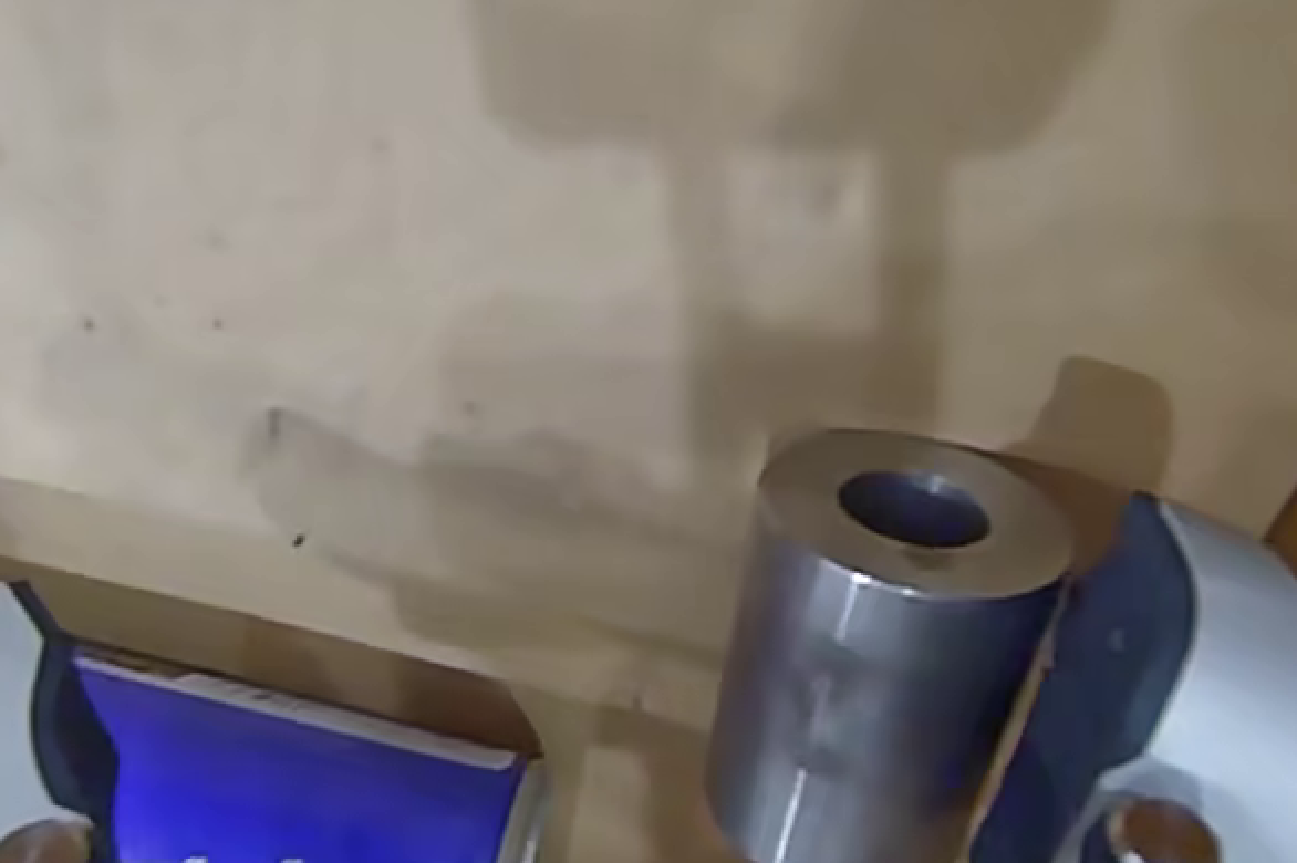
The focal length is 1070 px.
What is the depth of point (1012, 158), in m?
0.123
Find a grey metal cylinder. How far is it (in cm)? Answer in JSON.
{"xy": [901, 578], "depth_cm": 10.2}
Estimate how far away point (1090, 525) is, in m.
0.146
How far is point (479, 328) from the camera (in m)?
0.147
